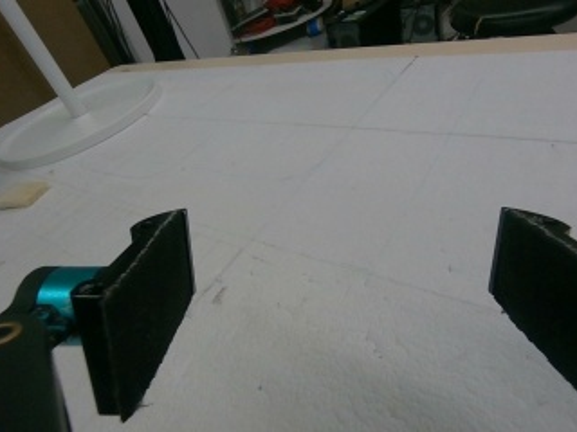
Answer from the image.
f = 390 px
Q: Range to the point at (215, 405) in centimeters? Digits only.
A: 15.6
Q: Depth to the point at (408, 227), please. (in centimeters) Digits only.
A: 19.7
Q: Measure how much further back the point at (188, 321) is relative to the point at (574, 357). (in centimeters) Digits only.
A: 12.2
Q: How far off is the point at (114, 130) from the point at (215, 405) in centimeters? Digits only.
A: 36.8
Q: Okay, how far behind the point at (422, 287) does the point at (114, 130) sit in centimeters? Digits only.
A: 27.1
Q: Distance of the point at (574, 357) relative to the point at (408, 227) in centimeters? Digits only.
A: 12.7
